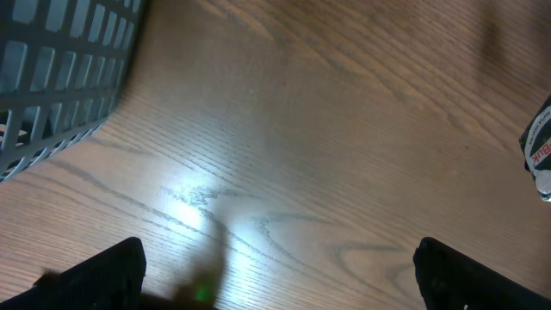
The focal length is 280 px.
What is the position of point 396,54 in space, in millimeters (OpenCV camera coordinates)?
(144, -123, 337)

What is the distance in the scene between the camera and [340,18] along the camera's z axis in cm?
32.4

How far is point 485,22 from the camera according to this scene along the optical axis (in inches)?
13.23

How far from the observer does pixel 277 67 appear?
331 mm

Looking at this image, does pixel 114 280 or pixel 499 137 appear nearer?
pixel 114 280

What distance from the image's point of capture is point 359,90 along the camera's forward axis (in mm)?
344

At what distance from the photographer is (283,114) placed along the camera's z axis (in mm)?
345

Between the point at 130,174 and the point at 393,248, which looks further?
the point at 393,248

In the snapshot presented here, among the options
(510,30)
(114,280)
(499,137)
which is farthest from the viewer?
(499,137)

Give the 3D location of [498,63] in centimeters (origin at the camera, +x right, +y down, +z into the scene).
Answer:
(27.7, -11.6, 34.8)

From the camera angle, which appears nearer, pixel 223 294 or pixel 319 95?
pixel 319 95

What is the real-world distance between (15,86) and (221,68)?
20.8cm

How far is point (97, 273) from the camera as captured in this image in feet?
0.25

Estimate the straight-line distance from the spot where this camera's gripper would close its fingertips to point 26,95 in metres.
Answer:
0.16

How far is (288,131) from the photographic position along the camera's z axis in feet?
1.15

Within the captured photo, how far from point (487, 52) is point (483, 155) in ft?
0.43

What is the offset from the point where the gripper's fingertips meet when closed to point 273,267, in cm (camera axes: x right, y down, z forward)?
(-0.5, 12.3, 29.6)

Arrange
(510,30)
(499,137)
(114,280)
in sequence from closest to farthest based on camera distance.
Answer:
1. (114,280)
2. (510,30)
3. (499,137)

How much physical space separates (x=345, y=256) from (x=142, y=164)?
30.0cm

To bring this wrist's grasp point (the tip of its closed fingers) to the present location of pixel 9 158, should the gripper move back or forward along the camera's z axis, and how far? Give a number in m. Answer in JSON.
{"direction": "forward", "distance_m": 0.060}

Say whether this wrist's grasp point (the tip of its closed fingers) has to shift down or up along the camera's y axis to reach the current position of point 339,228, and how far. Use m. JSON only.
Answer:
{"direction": "down", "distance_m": 0.067}

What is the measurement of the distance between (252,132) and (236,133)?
0.02 metres

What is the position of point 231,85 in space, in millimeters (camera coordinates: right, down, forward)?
(-55, -83, 332)

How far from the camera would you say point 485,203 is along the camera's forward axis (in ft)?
1.29

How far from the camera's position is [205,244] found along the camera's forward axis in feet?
1.24

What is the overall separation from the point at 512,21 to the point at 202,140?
40.6cm

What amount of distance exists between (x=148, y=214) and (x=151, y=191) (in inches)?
1.28
